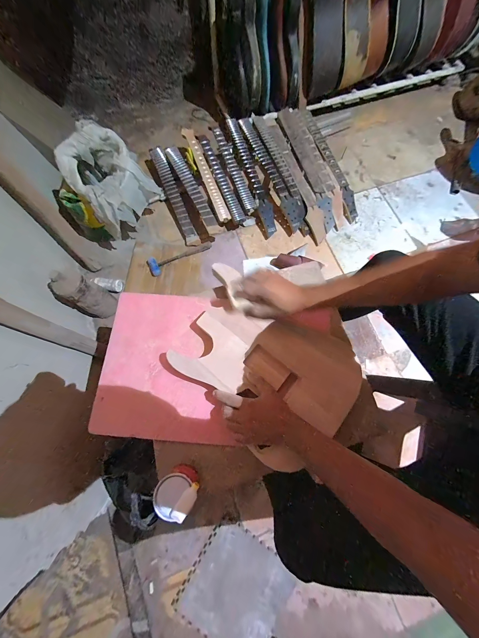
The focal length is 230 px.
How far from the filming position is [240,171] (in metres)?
1.103

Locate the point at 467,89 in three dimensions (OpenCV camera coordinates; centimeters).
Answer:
(125.9, -126.6, 125.1)

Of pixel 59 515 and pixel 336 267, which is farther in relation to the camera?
pixel 336 267

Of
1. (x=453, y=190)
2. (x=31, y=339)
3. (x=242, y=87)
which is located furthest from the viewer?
(x=453, y=190)

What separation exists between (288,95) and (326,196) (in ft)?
1.791

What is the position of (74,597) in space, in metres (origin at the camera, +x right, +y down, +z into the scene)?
(-0.527, 0.889, 0.725)

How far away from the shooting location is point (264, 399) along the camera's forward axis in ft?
1.526

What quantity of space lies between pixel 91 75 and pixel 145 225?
2.534 feet

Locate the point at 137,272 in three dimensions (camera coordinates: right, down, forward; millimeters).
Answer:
(-457, -207, 1018)

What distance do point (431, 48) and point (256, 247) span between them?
1.463 meters

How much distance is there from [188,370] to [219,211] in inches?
34.12

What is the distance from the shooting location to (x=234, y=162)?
1.116 meters

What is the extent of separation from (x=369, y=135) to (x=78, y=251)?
5.245 feet

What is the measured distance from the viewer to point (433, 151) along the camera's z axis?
1.267 meters

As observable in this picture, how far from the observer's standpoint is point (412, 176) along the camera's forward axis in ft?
3.940

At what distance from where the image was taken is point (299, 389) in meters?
0.485

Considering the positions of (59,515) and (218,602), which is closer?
(59,515)

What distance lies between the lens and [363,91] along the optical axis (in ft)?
4.136

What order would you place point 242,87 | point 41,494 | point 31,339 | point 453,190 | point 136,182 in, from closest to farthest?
point 41,494, point 31,339, point 136,182, point 242,87, point 453,190

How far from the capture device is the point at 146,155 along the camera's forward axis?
120.1cm

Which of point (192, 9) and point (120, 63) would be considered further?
point (120, 63)

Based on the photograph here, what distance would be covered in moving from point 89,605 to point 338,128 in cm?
229.1

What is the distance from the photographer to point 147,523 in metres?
0.498
